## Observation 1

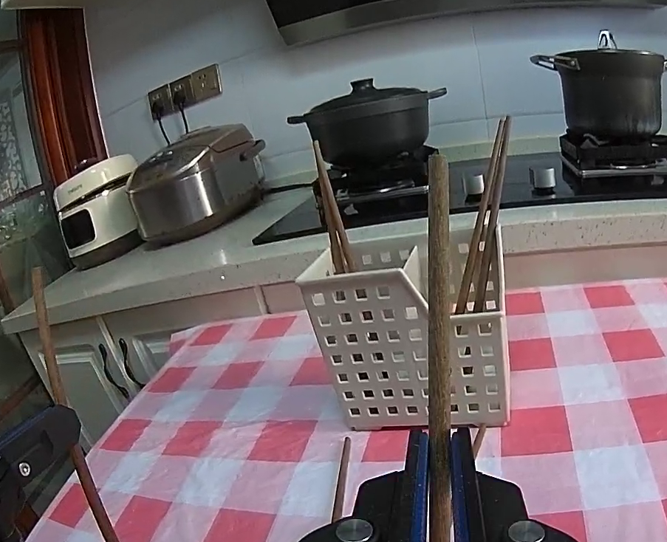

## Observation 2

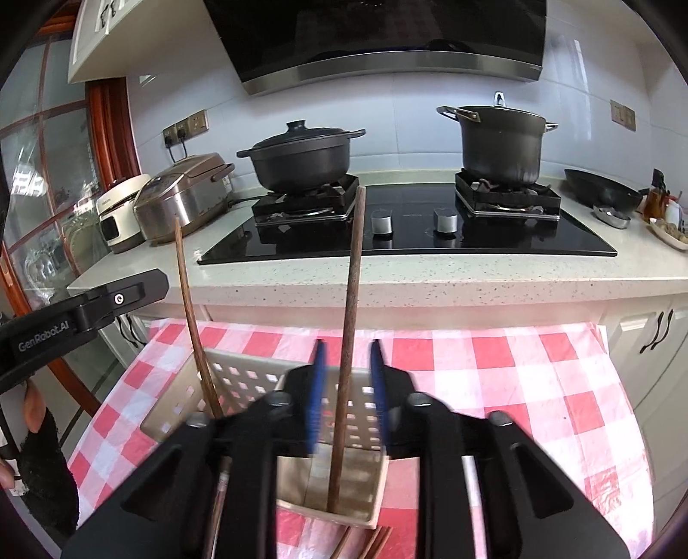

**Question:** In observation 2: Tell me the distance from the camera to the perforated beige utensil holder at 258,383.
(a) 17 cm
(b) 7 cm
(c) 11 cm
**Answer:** (a) 17 cm

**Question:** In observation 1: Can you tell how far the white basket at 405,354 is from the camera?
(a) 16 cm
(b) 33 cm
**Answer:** (b) 33 cm

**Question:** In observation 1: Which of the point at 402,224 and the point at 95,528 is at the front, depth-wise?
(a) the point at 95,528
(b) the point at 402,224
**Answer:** (a) the point at 95,528

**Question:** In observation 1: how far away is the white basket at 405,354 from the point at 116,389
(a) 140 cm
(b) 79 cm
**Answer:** (b) 79 cm

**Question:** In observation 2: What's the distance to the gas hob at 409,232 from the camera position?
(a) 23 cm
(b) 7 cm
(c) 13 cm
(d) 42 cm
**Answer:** (d) 42 cm

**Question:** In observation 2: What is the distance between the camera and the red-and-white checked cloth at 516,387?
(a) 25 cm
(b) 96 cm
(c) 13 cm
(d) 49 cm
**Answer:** (a) 25 cm

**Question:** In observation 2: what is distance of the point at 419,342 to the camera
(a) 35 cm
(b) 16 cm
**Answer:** (a) 35 cm

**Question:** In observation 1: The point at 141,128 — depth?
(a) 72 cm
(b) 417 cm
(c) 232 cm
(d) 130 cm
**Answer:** (d) 130 cm

